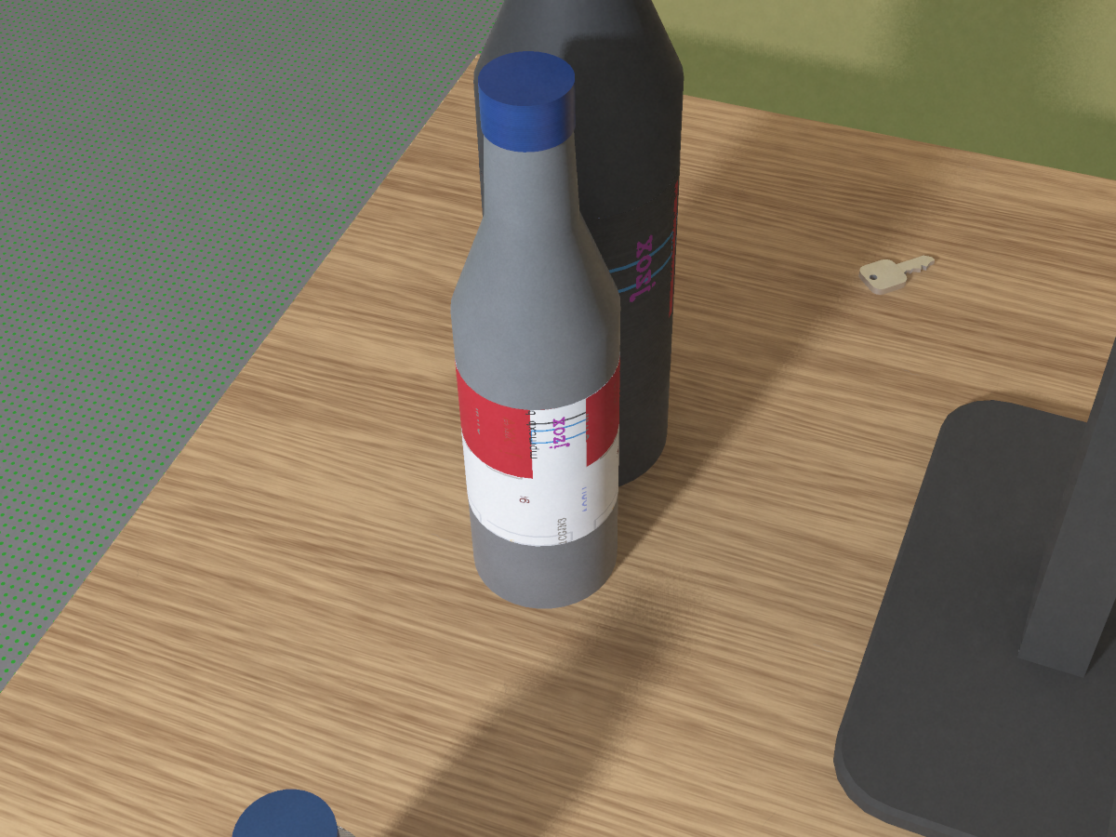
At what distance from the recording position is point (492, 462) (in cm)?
56.1

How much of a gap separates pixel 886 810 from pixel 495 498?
0.593 feet

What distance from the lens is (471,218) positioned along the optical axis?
0.792m

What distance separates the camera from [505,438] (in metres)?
0.547

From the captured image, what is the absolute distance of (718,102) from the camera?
85.9 cm

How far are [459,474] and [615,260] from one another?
0.145 m

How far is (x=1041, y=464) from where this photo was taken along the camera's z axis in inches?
25.66

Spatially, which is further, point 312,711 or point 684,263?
point 684,263

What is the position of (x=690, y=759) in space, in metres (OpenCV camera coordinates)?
(0.049, 0.127, 0.567)

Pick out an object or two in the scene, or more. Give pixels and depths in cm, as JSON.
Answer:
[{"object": "bottle", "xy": [537, 351], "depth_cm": 51.5}]

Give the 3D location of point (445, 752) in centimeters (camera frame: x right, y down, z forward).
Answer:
(-4.2, 12.5, 57.1)

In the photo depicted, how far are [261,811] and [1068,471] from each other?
1.242 feet

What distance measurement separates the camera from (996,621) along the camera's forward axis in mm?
595

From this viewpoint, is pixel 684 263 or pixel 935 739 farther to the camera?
pixel 684 263

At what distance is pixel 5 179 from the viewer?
2.022m

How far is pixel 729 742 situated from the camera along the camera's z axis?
572 millimetres

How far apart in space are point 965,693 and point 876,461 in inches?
5.04

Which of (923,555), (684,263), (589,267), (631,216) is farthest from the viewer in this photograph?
(684,263)
